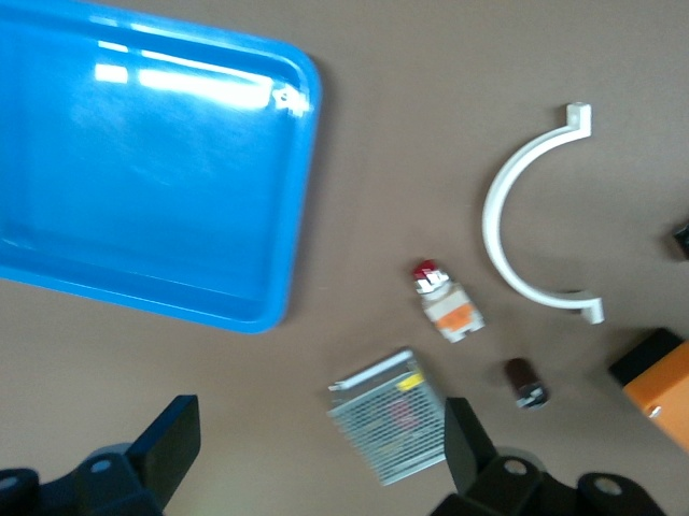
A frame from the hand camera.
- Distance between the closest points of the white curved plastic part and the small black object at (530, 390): 2.6 inches
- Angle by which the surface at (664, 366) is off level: 85°
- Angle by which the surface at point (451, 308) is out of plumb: 88°
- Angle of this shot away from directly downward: 18°
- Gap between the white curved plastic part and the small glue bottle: 1.4 inches
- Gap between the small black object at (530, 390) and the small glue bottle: 2.4 inches
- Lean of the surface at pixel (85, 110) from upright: 90°
